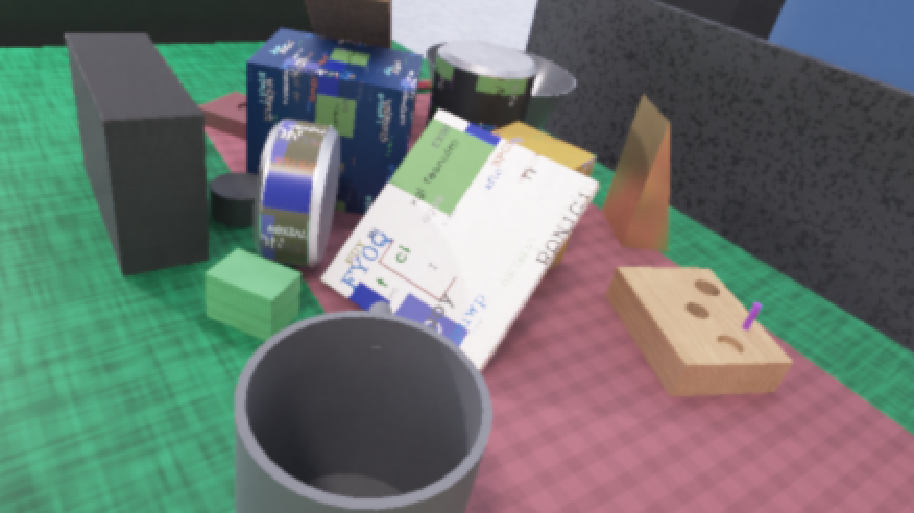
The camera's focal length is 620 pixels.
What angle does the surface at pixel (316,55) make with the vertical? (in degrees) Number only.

90

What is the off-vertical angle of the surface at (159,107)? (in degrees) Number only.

88

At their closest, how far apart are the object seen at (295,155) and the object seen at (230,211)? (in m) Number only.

0.010

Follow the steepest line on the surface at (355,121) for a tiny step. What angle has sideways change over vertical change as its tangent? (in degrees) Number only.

0

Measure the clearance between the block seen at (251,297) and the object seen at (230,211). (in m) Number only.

0.063

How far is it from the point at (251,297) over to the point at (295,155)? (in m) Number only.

0.079

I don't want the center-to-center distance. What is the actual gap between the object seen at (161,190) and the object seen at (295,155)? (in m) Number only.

0.030

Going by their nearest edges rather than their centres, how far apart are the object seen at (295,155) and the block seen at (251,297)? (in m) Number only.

0.007

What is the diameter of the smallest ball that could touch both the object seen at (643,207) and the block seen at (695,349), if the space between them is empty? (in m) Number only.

0.055

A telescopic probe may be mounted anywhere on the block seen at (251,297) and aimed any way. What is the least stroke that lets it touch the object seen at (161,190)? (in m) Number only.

0.032

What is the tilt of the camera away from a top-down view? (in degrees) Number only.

56

